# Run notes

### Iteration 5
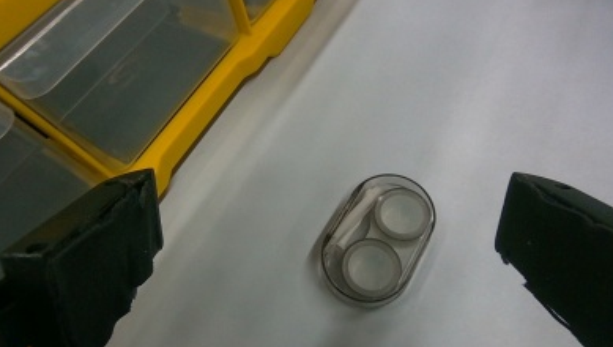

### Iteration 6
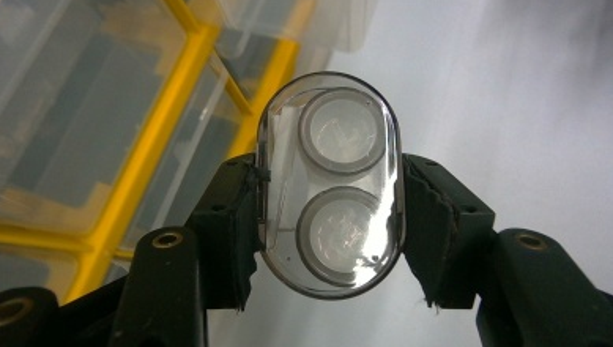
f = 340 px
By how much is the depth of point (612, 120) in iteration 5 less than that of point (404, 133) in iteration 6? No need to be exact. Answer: 8 cm
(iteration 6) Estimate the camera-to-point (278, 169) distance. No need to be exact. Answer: approximately 9 cm
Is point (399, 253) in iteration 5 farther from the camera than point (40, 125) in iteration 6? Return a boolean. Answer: true
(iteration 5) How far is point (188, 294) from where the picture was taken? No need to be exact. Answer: approximately 17 cm
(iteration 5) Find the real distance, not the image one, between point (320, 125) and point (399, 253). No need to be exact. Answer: approximately 9 cm
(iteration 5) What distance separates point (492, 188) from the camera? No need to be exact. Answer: approximately 18 cm
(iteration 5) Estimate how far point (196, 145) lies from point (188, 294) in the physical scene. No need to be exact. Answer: approximately 9 cm
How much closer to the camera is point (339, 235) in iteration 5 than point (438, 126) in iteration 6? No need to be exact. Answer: 11 cm
